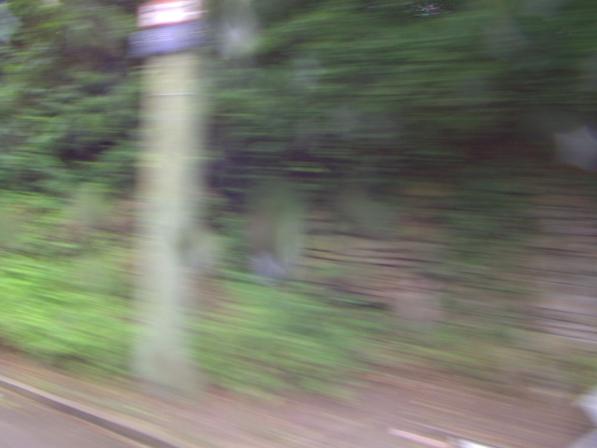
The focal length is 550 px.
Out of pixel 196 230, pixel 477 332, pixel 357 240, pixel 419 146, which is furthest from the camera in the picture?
pixel 196 230

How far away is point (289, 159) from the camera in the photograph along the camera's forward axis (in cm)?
649

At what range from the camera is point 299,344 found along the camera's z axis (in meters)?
4.79

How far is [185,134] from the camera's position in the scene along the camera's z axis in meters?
4.28

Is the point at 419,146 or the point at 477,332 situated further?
the point at 477,332

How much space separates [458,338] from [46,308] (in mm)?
3899

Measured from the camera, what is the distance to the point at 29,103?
27.3ft

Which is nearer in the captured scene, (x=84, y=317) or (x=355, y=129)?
(x=84, y=317)

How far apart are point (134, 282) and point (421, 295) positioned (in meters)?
3.06

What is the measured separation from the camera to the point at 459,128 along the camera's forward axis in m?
5.47

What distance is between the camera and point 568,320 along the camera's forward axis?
576 cm

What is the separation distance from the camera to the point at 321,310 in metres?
5.82

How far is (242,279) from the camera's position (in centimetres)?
571

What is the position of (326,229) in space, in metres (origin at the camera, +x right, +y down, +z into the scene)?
(0.31, 0.07, 6.65)

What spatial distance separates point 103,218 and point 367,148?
131 inches

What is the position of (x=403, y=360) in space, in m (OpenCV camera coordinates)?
(0.98, 1.26, 5.40)

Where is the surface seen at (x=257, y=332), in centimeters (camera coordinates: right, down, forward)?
(-35, 87, 456)

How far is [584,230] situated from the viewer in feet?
18.9

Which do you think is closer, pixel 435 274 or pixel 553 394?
pixel 553 394

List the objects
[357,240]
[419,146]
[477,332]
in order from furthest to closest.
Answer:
1. [357,240]
2. [477,332]
3. [419,146]

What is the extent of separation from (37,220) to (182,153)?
3935mm

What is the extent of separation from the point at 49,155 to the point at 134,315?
386 centimetres

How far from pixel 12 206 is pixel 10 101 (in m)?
1.84
